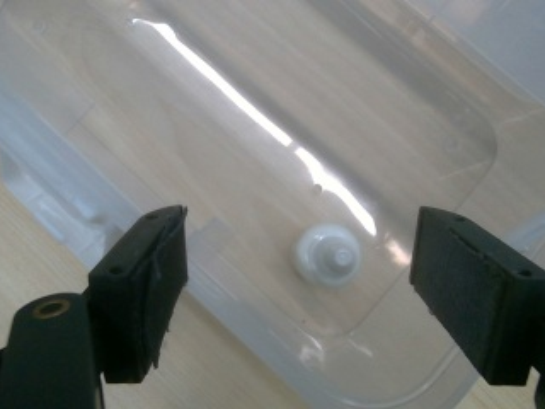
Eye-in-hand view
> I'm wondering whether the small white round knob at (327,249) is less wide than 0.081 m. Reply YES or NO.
YES
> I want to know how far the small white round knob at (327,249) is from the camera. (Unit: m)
0.22 m
